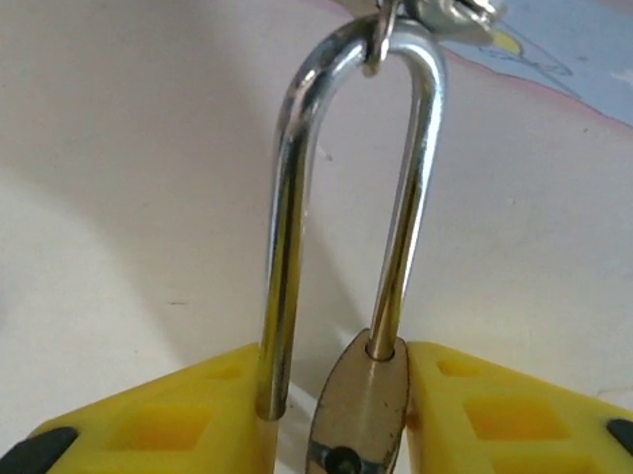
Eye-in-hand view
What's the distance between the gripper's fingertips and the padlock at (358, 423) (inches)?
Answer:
approx. 0.5 in
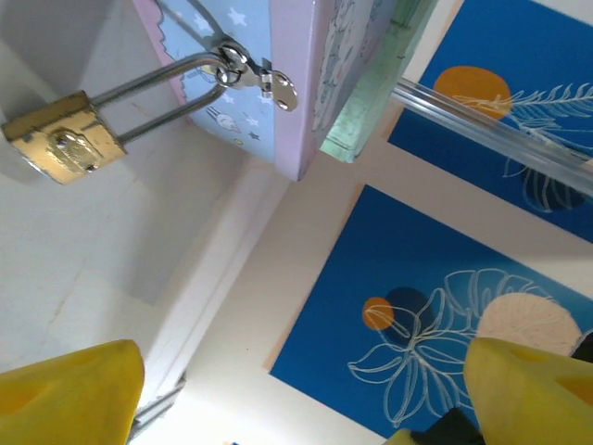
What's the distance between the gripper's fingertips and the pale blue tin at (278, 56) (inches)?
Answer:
approx. 3.6 in
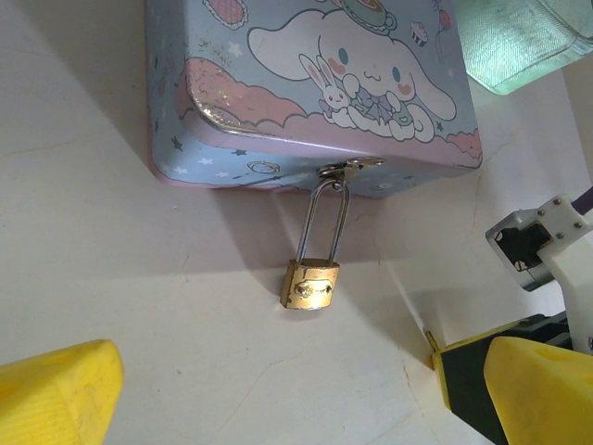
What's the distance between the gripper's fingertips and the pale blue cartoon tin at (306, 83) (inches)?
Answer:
approx. 4.2 in
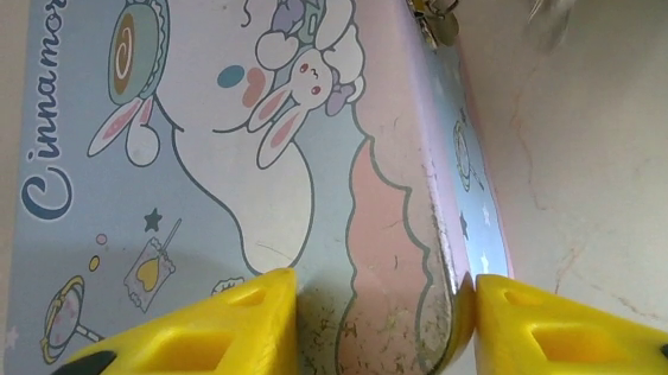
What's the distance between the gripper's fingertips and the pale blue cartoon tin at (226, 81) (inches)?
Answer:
approx. 2.4 in
